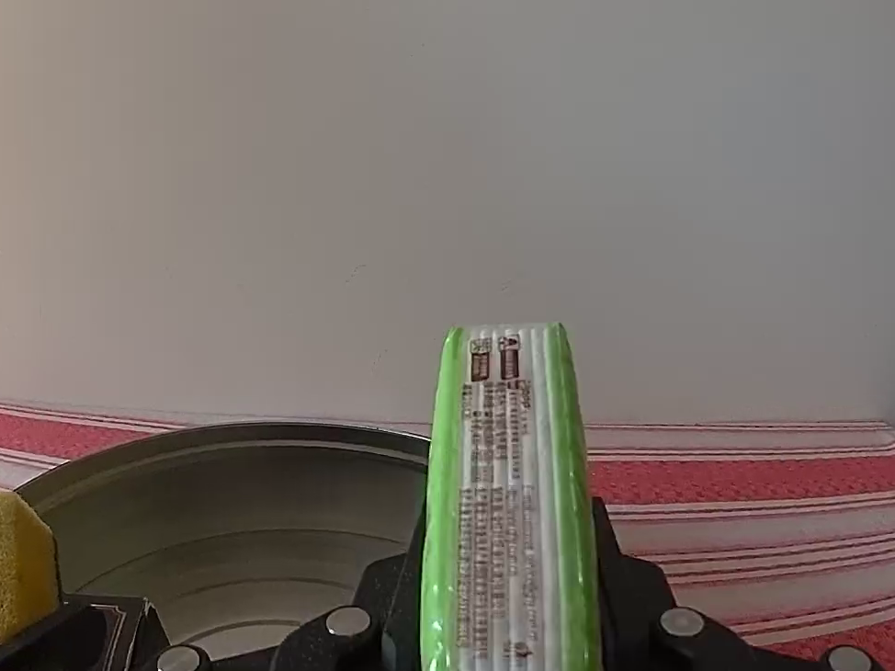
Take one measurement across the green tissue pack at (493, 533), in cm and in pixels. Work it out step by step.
Real span ≈ 2.5 cm
Endpoints: (427, 537), (594, 529)
Span in the image = √((594 − 427)² + (537 − 529)²) = 167 px
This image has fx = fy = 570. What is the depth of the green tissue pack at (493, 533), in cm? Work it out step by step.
Depth = focal length × real span ÷ span in the image = 570 × 2.5 ÷ 167 = 8.5 cm
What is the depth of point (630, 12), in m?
0.329
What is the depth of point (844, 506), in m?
0.327
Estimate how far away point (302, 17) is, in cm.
31.0
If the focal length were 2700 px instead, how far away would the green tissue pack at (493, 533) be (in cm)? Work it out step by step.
Depth = focal length × real span ÷ span in the image = 2700 × 2.5 ÷ 167 = 40.4 cm
